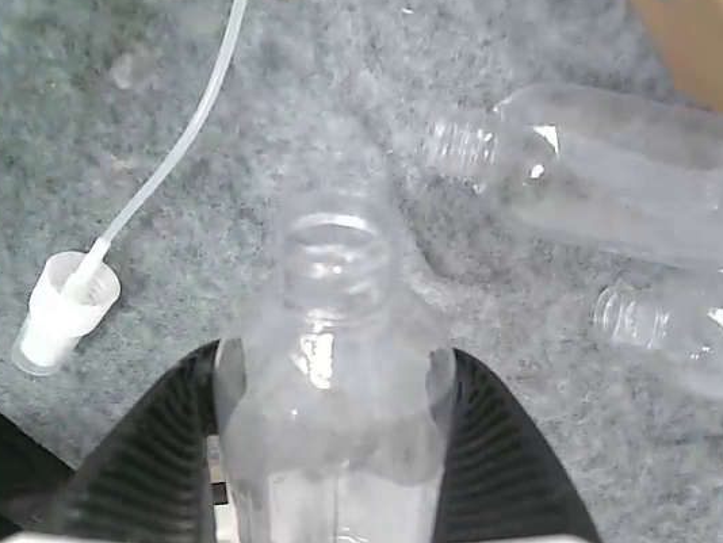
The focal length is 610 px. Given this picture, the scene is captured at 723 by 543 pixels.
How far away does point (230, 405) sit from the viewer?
0.375ft

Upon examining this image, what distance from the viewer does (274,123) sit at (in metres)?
0.184

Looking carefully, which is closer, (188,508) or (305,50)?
(188,508)

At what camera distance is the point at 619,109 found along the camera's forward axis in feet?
0.600

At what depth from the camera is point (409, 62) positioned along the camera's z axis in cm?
17.6

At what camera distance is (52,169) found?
19.1 centimetres

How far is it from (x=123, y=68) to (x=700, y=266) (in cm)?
19.2

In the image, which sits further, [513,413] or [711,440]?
[711,440]

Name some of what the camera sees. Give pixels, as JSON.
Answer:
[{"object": "open-necked bottle", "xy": [333, 256]}]

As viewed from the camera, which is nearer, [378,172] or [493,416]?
[493,416]

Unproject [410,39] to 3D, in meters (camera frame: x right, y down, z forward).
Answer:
(0.014, -0.066, 0.173)

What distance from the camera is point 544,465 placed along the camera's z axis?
9.6 cm

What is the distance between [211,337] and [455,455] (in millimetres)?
138

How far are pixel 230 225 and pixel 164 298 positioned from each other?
1.49 inches

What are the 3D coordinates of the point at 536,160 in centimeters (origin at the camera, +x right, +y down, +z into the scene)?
(5.4, -3.4, 19.0)

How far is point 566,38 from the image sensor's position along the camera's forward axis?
174 millimetres

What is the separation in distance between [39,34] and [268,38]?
0.066m

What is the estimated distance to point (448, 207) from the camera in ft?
0.646
